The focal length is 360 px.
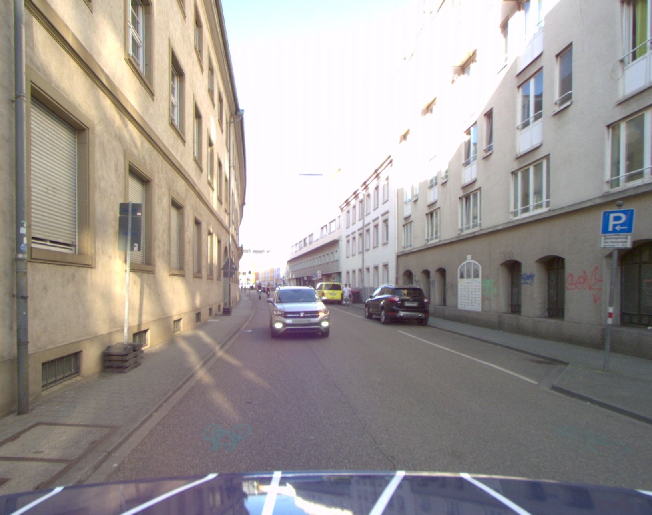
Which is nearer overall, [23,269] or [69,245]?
[23,269]

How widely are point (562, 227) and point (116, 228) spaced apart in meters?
10.9

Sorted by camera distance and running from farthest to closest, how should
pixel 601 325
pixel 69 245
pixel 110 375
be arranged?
pixel 601 325, pixel 110 375, pixel 69 245

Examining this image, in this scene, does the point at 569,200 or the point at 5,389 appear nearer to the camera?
the point at 5,389

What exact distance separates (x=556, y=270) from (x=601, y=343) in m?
2.66

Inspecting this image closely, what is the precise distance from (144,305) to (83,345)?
2.58m

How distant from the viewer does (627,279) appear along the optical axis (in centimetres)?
1017

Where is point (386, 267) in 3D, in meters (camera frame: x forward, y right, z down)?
(26.35, 4.01, 0.81)

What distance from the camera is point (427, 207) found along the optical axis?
19.5m

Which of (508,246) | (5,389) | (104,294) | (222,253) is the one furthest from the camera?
(222,253)

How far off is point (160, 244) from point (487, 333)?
1113 cm

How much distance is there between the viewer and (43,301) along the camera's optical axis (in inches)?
170

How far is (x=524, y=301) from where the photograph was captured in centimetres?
1200

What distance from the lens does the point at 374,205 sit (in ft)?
95.2

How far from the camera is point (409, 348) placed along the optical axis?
33.3 ft

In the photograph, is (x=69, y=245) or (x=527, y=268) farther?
(x=527, y=268)

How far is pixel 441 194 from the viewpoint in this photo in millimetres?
17929

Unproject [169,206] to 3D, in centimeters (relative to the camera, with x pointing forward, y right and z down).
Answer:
(971, -439, -140)

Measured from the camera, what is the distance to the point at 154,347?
8168 millimetres

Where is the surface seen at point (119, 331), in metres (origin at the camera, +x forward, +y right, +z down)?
(6.41, -3.98, 1.41)

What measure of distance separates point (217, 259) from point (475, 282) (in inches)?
463

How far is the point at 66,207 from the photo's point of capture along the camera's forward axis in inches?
206

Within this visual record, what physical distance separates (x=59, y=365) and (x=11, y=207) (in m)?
2.25
